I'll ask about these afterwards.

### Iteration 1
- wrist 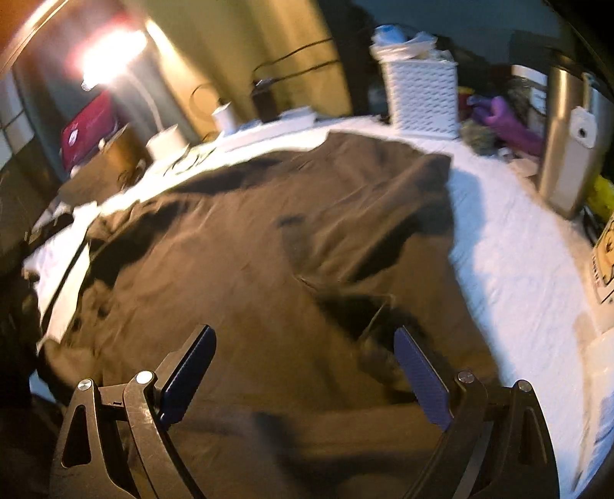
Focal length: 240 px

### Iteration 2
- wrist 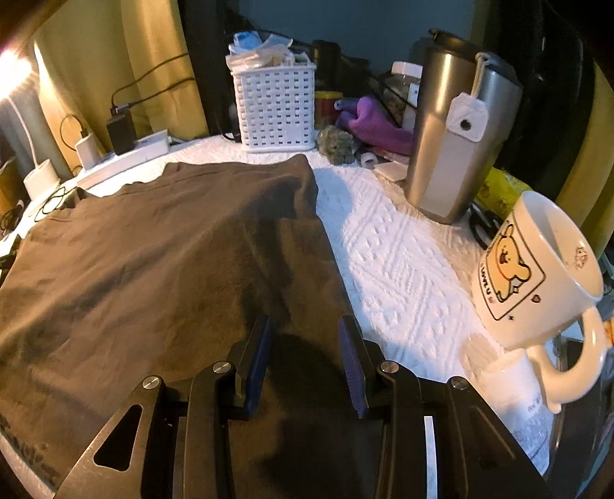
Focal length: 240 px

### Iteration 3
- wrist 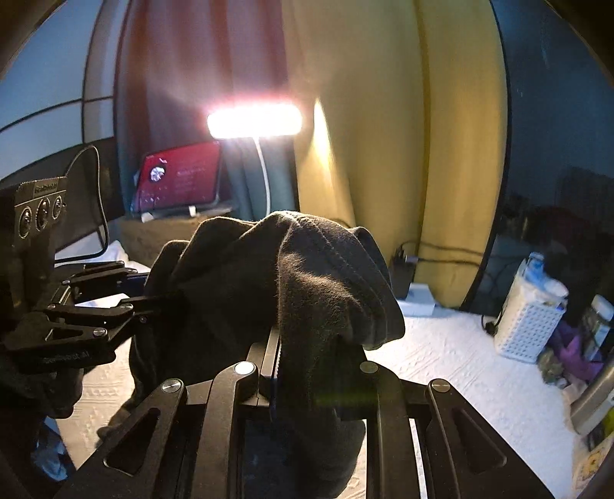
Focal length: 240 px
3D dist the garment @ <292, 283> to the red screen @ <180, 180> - 20 inches
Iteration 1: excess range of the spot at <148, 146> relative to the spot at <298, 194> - 7 inches
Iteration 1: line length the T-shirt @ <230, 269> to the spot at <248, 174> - 6 inches
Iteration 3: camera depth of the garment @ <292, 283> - 4 inches
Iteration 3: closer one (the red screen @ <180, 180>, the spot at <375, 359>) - The spot at <375, 359>
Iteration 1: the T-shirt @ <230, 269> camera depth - 8 inches
